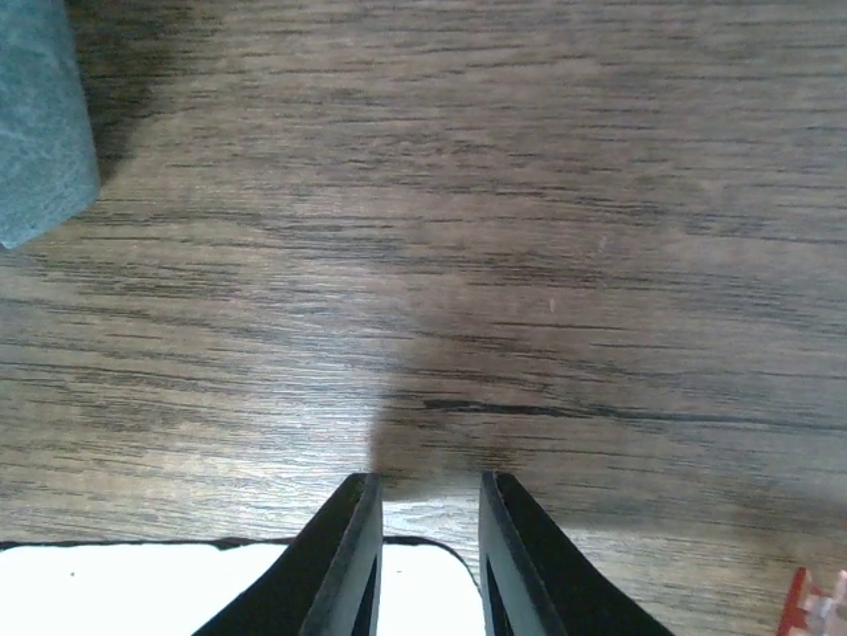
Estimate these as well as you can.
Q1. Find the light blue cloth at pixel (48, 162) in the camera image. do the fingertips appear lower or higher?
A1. lower

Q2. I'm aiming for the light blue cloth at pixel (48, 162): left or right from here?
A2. left

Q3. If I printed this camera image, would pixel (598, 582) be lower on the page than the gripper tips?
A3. yes

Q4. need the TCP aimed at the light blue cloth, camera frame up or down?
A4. up

